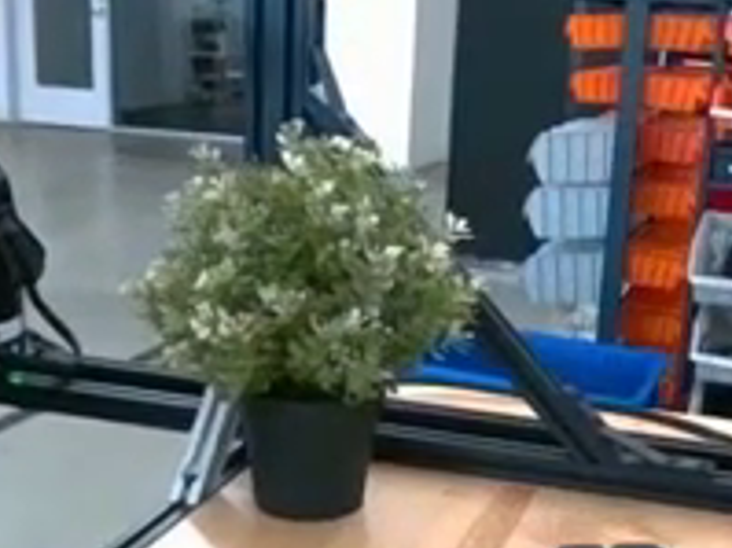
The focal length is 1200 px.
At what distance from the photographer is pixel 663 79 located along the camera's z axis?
8.663 feet

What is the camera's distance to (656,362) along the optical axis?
2.477m

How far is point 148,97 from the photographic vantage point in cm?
521.6

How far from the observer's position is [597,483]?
734 millimetres

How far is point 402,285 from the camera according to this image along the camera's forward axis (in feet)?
2.094

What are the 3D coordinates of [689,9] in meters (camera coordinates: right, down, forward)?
(0.710, -0.574, 2.594)

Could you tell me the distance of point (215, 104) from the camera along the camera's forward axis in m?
5.178

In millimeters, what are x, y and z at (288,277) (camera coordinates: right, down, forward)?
(-38, 3, 619)

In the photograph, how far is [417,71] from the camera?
16.749 feet

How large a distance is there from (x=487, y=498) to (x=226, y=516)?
0.161 metres

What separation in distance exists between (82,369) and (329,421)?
0.901 ft

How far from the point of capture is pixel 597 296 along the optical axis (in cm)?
276.4

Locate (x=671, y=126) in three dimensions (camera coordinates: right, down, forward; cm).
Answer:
(68.9, -32.7, 265.5)

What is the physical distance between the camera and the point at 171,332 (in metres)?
0.631
